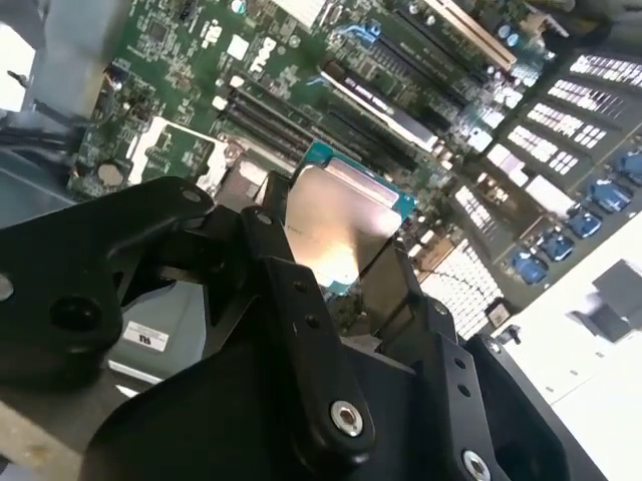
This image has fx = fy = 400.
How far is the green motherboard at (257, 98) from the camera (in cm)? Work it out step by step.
True span ≈ 30.9 cm
Edges: (98, 98), (492, 98)
Span in pixels = 492 - 98 = 394 px
Depth = focal length × true span / span in pixels = 400 × 30.9 / 394 = 31.4 cm
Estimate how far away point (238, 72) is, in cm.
30.0
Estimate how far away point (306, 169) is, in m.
0.134
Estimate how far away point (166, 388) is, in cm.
6.3
